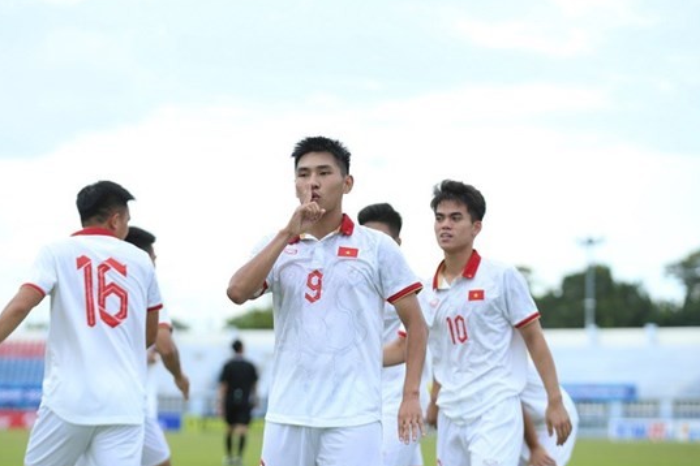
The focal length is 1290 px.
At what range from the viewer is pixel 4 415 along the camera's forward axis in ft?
152

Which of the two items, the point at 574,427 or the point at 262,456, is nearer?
the point at 262,456

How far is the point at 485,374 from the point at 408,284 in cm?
202

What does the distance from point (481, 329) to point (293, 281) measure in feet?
7.52

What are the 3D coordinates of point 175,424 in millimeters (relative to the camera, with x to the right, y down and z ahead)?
(-6293, 6928, 46264)

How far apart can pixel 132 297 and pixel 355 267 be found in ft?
5.61

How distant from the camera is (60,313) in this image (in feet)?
25.5

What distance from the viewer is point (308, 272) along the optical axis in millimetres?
6900

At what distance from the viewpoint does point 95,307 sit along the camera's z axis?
307 inches

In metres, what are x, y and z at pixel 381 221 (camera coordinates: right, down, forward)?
(0.24, -0.09, 9.91)

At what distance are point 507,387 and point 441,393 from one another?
0.49m

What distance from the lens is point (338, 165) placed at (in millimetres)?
6871

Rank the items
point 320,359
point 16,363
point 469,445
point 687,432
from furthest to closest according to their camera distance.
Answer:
point 16,363 > point 687,432 > point 469,445 > point 320,359

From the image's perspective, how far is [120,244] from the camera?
7955mm

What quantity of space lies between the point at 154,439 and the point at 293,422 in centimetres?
330

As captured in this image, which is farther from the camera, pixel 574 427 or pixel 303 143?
pixel 574 427

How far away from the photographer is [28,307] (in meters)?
7.48

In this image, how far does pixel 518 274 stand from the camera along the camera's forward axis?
890 cm

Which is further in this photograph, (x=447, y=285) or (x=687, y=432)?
(x=687, y=432)

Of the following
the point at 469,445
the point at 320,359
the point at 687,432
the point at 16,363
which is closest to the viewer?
the point at 320,359

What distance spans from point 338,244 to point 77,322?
1.82 meters

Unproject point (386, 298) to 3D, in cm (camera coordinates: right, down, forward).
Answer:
(20, 36, 699)

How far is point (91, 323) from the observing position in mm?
7777
